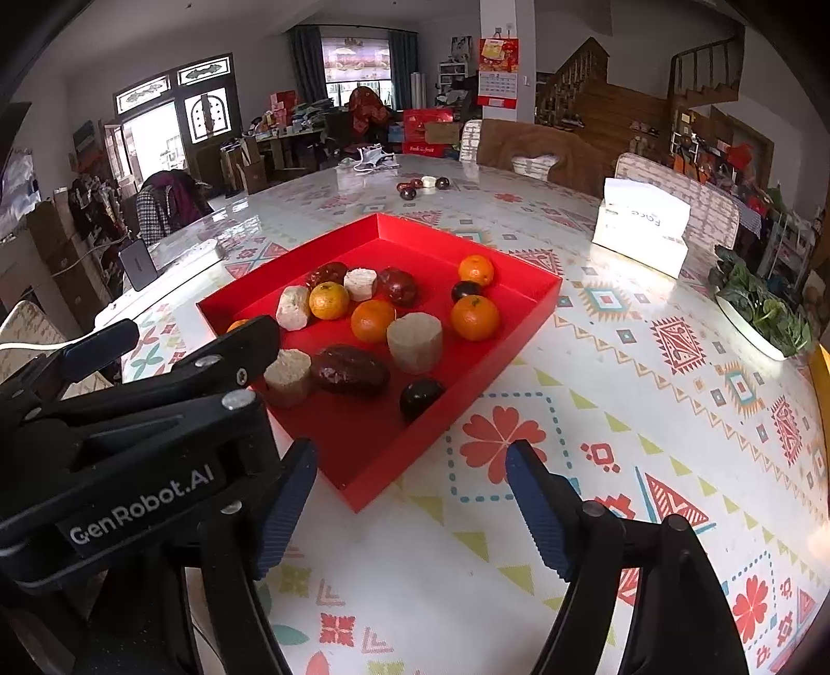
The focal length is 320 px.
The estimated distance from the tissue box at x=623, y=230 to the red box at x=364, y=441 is 40.3 cm.
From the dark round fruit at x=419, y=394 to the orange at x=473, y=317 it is 7.5 cm.
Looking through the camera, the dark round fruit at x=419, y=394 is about 17.6 cm away.
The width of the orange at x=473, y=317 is 3.4 cm.
